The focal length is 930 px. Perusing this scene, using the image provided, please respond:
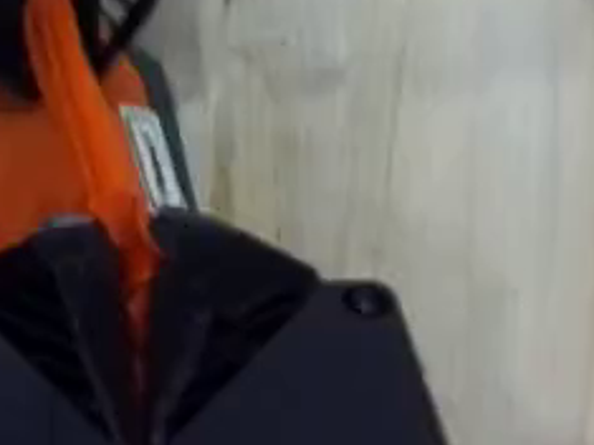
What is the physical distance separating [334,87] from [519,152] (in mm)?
69

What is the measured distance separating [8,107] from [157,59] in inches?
3.50

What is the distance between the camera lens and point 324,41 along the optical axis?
34.3 centimetres

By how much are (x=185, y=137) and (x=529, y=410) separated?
0.483ft

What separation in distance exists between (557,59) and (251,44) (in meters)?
0.113

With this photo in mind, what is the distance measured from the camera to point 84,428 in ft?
0.399

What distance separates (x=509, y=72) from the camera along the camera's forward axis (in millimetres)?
355

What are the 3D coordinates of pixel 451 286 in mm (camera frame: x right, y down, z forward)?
(51, 22, 335)

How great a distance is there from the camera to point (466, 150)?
0.345 m

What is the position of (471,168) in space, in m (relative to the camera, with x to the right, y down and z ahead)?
(0.060, -0.020, 0.344)

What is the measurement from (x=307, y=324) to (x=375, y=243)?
0.620 feet

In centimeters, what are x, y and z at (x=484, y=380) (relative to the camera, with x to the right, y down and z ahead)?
(6.1, 5.2, 33.0)

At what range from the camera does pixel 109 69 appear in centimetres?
25.3

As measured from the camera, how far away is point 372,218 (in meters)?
0.334

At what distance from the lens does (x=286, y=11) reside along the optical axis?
34.3 cm

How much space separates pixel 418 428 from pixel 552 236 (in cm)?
23.0

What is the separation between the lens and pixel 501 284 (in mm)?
338

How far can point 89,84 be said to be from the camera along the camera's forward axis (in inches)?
8.81
